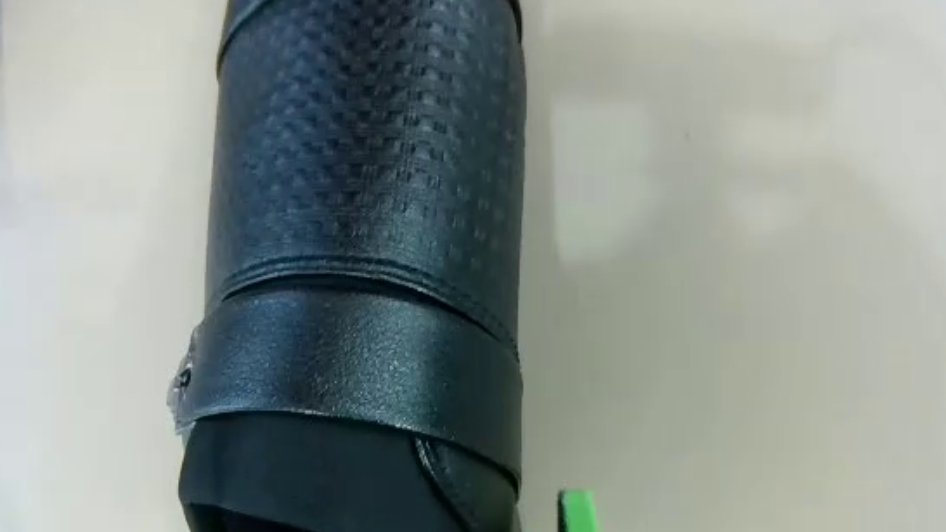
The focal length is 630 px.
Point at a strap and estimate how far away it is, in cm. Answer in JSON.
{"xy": [362, 357], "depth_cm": 9.5}
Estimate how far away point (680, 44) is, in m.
0.152
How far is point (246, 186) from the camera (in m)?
0.112
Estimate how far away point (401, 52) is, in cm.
11.3
